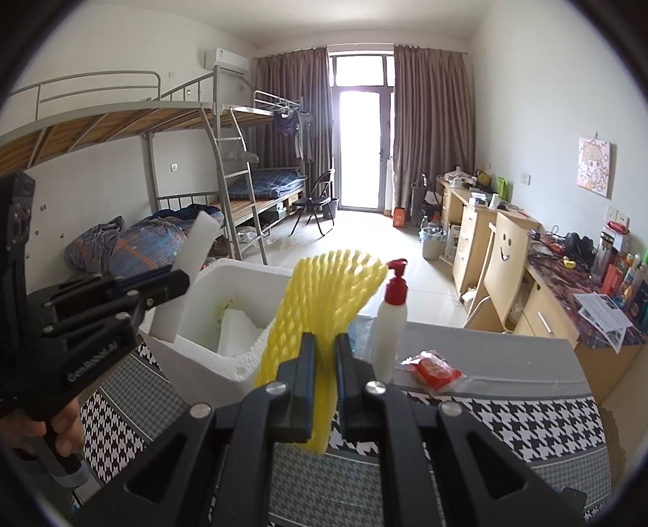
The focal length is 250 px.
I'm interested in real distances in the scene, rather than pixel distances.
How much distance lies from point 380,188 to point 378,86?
158.2 cm

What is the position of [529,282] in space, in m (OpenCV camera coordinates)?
(0.810, 0.023, 0.734)

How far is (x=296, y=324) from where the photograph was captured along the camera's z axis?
0.136 m

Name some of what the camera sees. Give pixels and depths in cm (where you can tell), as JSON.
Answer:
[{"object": "foam box", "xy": [227, 365], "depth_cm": 18.2}, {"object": "yellow foam net sleeve", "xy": [324, 295]}, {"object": "red cap", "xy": [396, 292], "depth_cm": 27.0}, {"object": "white foam sheet", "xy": [190, 267], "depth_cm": 16.9}, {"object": "red packet", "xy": [433, 369], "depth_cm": 32.7}, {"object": "chair", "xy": [502, 259], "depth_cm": 89.7}]

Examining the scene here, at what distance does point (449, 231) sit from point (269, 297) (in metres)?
2.270

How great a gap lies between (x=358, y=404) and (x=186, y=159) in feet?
10.107

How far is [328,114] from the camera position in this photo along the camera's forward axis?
9.760 feet

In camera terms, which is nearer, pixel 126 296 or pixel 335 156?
pixel 126 296

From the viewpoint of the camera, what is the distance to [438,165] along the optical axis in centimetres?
292.5

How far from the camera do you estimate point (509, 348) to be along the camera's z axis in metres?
0.365

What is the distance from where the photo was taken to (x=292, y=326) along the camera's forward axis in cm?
13.8

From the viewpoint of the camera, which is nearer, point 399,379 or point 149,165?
point 399,379

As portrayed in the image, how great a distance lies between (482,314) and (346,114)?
10.602 feet

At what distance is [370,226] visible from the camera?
10.200 ft

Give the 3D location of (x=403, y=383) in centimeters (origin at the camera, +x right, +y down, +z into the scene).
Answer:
(11.8, 16.0, 33.6)

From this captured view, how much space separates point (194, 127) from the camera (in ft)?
6.985

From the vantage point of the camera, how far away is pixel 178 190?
7.608 ft

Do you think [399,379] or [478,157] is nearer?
[399,379]
